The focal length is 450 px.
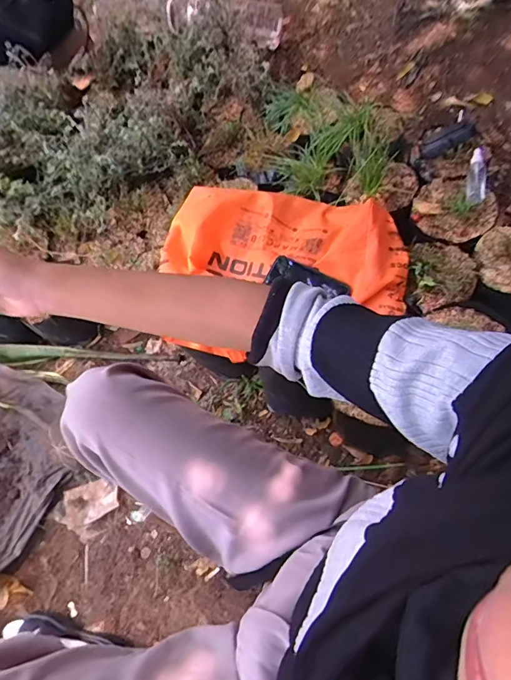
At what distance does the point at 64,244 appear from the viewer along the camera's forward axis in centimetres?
104.3

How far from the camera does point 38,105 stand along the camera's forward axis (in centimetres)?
109.1

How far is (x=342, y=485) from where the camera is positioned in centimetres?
55.0

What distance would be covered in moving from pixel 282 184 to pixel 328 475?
666 millimetres

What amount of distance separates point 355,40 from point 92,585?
1.49 metres

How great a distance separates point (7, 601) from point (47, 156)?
961 mm

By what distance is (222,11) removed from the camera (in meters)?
1.14

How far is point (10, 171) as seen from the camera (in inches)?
41.94

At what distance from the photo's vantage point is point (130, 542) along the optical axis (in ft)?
2.78

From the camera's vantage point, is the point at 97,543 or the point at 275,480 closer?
the point at 275,480

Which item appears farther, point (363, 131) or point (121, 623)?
point (363, 131)

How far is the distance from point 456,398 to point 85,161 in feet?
3.40

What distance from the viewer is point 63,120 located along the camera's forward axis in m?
1.10

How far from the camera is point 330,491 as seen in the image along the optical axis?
1.756ft

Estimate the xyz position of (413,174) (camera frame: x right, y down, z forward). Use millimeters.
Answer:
(318, -333, 898)

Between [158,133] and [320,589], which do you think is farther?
[158,133]

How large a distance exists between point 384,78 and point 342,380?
1110 millimetres

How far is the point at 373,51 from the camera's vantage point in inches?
47.80

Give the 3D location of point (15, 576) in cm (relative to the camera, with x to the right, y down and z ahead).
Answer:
(-45.3, 44.7, 84.3)

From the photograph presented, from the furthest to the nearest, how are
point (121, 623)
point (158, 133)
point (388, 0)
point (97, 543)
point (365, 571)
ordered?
1. point (388, 0)
2. point (158, 133)
3. point (97, 543)
4. point (121, 623)
5. point (365, 571)

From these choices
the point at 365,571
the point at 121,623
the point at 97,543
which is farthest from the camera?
the point at 97,543

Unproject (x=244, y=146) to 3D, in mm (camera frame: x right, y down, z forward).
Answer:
(-26, -453, 1046)

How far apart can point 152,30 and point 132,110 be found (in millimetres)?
317
